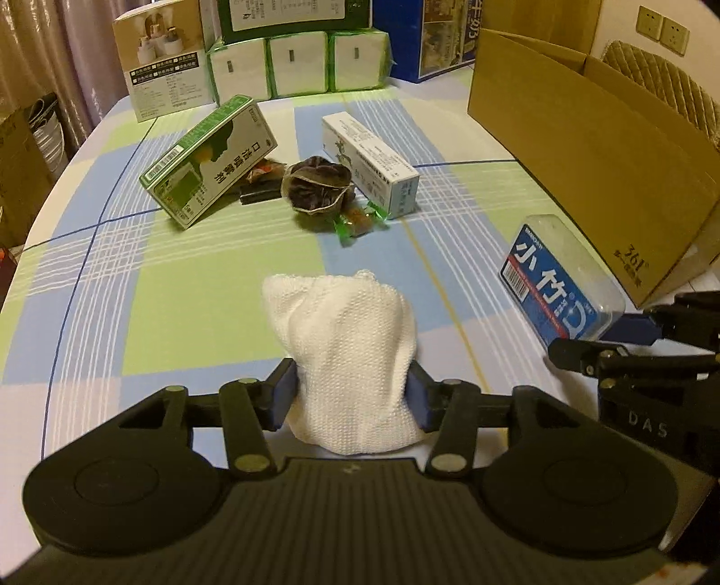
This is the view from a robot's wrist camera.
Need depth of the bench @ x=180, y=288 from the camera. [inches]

8.7 inches

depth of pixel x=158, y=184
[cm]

22.0 centimetres

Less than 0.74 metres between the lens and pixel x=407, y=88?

yep

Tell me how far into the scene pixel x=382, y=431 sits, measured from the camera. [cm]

13.1 centimetres

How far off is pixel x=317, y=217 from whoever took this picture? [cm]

26.5 centimetres

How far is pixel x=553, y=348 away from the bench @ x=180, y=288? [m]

0.245 metres

